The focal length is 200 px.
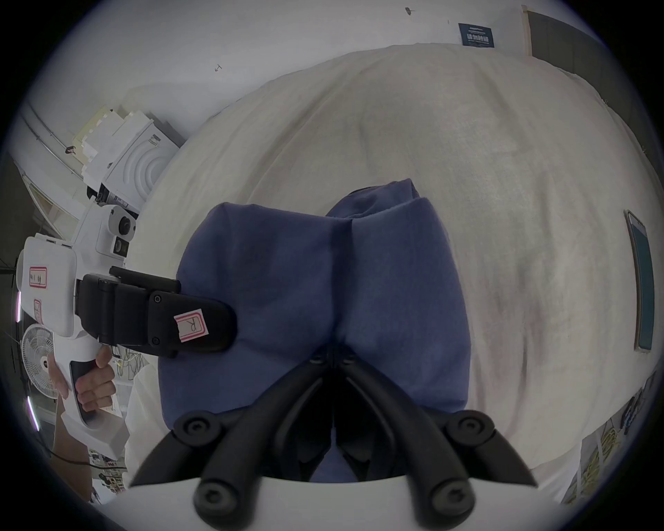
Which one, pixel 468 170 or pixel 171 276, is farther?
pixel 171 276

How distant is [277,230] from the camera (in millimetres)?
126

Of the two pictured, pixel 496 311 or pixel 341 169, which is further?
pixel 341 169

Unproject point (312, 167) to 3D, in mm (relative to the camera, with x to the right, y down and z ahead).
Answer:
(-21, -104, 191)

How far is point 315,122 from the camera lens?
228 mm

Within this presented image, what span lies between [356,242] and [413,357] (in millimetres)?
74

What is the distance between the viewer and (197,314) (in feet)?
0.35

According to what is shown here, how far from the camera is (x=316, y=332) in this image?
0.12 m

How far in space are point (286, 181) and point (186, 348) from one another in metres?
0.18

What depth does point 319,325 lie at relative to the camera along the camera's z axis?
4.58 inches

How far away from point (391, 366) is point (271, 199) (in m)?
0.19

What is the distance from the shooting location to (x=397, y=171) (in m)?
0.15

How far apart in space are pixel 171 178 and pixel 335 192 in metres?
0.73

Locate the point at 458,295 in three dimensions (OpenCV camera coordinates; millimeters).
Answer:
(72, 17, 96)

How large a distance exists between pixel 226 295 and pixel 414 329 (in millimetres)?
131

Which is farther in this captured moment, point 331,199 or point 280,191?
point 280,191

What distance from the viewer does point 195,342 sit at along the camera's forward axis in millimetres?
104

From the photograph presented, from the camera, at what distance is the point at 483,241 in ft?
0.35

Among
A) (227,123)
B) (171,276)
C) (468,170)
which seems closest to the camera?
(468,170)

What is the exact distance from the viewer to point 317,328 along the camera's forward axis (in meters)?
0.12

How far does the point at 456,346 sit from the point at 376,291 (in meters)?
0.06

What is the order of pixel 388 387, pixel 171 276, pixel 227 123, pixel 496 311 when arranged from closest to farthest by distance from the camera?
pixel 388 387
pixel 496 311
pixel 171 276
pixel 227 123

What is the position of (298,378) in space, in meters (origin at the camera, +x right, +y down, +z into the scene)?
(-0.013, 0.046, 0.070)
